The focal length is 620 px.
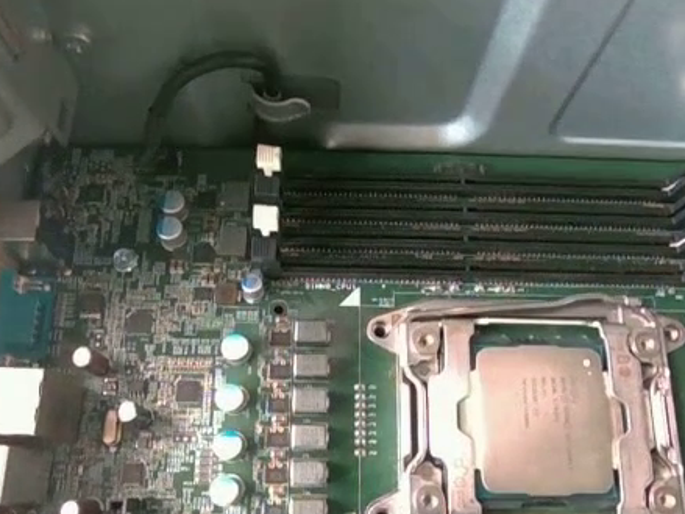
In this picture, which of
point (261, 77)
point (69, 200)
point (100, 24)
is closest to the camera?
point (100, 24)

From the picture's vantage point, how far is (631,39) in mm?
166

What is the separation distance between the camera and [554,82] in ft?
0.600

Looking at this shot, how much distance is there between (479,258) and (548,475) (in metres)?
0.070

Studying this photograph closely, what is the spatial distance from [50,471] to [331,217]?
114 mm

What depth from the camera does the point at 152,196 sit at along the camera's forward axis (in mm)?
208

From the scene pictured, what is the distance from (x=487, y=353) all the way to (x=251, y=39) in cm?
11.2

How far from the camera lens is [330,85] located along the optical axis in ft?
0.631

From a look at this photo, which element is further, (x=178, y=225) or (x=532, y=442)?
(x=178, y=225)

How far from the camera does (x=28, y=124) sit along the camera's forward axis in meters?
0.154

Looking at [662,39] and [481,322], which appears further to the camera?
[481,322]

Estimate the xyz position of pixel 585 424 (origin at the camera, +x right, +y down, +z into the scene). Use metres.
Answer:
(0.072, 0.049, 0.177)

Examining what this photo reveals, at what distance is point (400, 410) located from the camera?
182 millimetres

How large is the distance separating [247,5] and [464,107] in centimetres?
7.6

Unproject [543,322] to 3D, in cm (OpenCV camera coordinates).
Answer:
(6.2, 2.0, 18.8)

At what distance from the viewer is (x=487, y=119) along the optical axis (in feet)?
0.664

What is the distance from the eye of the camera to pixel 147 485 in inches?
6.88

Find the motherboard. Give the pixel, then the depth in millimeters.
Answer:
(166, 392), 184 millimeters
